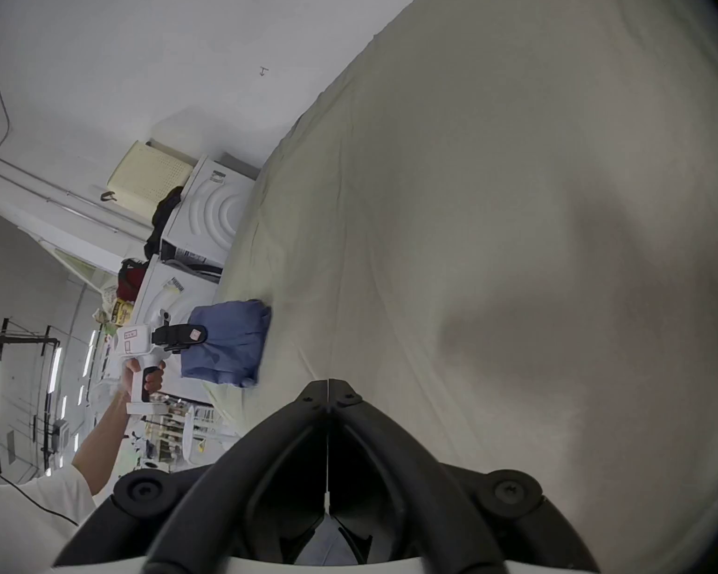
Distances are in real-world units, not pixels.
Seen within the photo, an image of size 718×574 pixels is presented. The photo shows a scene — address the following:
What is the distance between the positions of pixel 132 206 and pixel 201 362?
1.471m

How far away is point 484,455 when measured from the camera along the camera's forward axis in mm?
128

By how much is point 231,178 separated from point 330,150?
1.100 m

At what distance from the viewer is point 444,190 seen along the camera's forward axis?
0.728ft

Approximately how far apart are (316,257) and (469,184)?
0.238m

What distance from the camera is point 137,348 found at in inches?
16.28

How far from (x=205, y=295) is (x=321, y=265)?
101.0 centimetres

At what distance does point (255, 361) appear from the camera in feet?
1.393

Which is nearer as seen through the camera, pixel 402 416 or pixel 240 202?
pixel 402 416

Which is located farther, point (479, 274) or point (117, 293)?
point (117, 293)

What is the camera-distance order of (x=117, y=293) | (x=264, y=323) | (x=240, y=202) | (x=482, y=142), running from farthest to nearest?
(x=240, y=202) → (x=117, y=293) → (x=264, y=323) → (x=482, y=142)

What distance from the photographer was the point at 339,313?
0.289m

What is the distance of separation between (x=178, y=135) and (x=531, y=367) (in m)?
1.862

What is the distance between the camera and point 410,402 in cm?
18.3

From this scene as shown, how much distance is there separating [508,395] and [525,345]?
31 millimetres

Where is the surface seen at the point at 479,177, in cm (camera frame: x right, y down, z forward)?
(10.2, -8.8, 19.4)

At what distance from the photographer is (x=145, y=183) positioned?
1.131 metres

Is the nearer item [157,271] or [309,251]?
[309,251]

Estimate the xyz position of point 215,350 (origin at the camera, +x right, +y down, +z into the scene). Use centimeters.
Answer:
(-26.5, 12.3, 44.0)

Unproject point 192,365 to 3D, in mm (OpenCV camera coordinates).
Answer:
(-323, 160, 439)

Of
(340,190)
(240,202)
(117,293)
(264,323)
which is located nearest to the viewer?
(340,190)

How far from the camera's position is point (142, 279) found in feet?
3.093

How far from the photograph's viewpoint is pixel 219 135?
1.210 m
